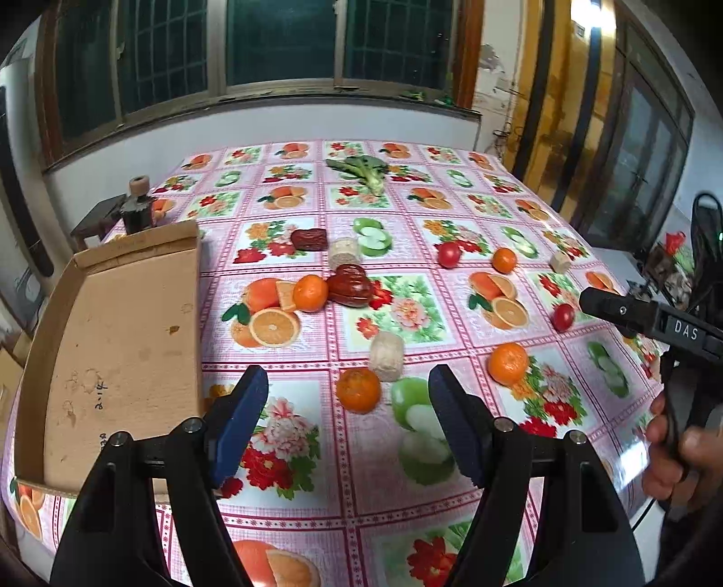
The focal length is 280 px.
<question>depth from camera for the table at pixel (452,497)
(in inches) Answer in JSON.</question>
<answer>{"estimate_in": 5.5}</answer>
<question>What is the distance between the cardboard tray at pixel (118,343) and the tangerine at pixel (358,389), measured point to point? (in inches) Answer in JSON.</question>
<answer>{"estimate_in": 9.2}</answer>
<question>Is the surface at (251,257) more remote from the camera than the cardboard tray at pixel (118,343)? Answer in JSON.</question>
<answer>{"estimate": true}</answer>
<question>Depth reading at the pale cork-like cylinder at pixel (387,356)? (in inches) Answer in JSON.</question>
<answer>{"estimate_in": 7.8}</answer>
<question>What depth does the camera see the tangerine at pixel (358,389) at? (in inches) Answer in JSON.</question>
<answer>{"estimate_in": 7.0}</answer>
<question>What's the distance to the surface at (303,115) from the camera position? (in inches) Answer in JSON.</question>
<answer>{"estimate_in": 45.2}</answer>
